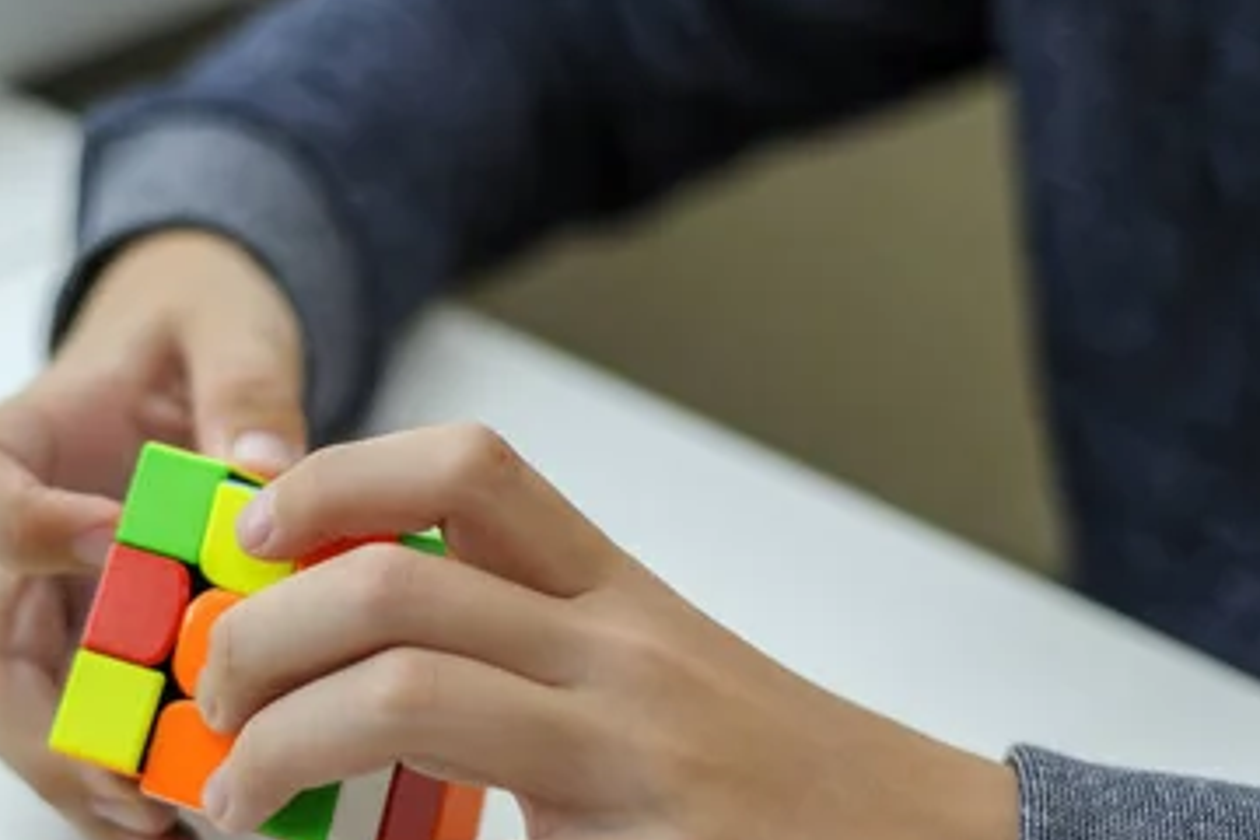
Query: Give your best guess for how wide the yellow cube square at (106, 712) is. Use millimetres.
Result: Probably around 19 millimetres.
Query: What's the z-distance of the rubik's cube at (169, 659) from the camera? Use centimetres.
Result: 64.9 centimetres.
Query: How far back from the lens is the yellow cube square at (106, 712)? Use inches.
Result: I'd say 25.5 inches.
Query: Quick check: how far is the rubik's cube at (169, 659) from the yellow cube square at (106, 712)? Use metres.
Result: It's about 0.015 metres.
